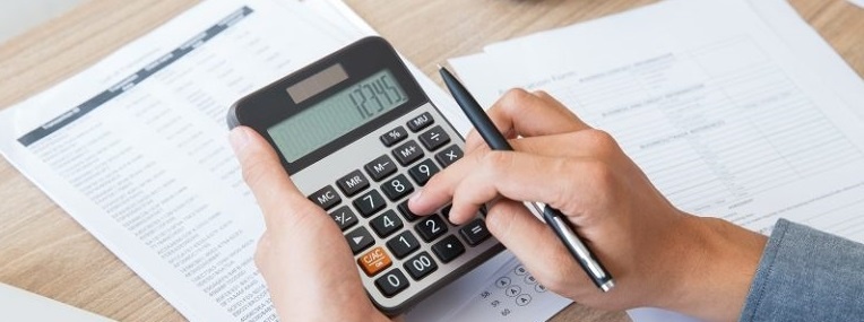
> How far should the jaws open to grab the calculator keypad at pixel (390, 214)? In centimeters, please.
9.0 centimeters
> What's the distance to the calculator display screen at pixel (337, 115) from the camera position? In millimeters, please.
799 millimeters
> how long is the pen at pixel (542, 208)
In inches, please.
5.3 inches
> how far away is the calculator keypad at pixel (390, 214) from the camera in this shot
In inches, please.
30.4 inches
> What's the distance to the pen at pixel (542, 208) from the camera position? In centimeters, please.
72.0 centimeters
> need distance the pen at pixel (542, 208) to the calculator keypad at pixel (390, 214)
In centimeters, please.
9.1 centimeters
